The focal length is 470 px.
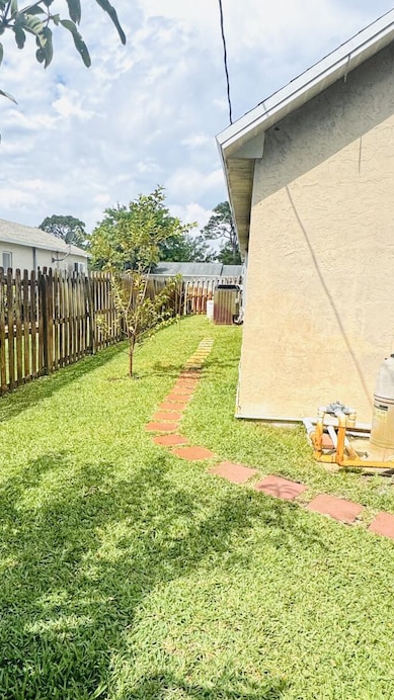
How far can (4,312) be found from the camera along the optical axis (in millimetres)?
7225

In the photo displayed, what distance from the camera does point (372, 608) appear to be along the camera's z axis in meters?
2.85

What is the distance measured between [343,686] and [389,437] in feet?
10.5

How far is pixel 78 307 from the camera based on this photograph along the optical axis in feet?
35.0

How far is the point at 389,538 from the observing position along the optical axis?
3719mm

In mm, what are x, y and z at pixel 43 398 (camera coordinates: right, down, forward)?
(-2464, 783, 7218)

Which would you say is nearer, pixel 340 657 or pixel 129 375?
pixel 340 657

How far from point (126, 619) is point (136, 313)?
288 inches

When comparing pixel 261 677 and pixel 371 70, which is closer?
pixel 261 677

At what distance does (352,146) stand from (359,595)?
4776 millimetres

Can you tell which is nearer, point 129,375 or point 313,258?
point 313,258

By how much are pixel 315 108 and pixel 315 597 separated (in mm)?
5132

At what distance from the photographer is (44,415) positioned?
6.28 m

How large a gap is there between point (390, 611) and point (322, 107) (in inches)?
204

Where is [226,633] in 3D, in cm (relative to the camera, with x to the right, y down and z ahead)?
(15, 156, 251)

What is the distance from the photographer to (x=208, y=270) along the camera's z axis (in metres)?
47.9

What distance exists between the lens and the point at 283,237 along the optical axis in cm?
591

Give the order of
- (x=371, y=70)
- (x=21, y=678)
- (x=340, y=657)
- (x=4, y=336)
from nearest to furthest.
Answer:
(x=21, y=678) → (x=340, y=657) → (x=371, y=70) → (x=4, y=336)

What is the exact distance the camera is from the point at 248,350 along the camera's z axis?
616 centimetres

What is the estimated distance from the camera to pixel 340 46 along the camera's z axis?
518 centimetres

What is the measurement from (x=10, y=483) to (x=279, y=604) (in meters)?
2.58

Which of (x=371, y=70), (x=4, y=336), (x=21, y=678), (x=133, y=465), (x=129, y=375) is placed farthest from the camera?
(x=129, y=375)

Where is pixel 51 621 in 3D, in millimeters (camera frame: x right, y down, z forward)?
(-813, 1519, 2463)
